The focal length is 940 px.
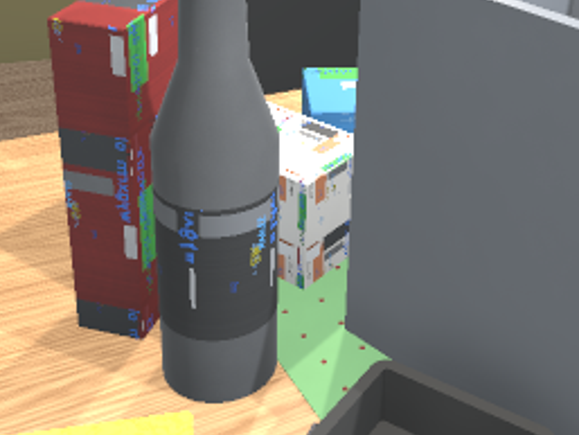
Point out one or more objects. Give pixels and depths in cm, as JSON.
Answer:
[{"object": "bottle", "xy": [215, 188], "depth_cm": 43.3}, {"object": "box", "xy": [111, 140], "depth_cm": 48.0}]

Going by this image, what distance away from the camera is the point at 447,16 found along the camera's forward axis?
1.326 feet

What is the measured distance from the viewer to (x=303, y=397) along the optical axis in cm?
50.5

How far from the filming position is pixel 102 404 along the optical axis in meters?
0.50

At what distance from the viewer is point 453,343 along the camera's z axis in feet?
1.58

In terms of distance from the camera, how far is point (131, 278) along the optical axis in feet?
1.71

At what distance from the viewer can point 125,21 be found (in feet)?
1.48
